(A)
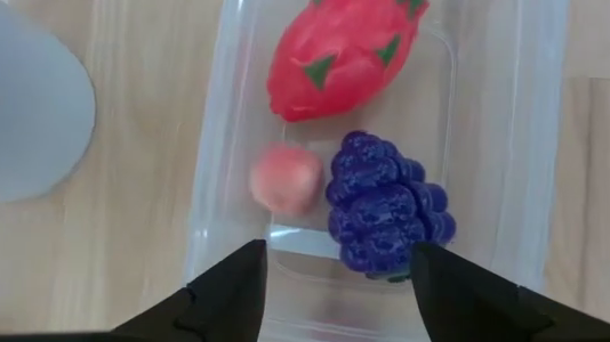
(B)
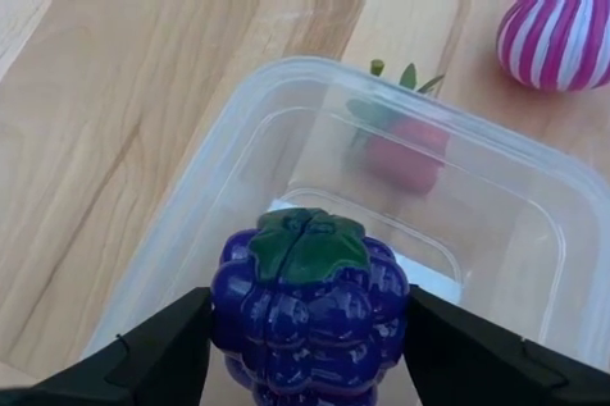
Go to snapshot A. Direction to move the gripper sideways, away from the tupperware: left.
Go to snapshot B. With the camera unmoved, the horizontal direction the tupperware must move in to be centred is left.
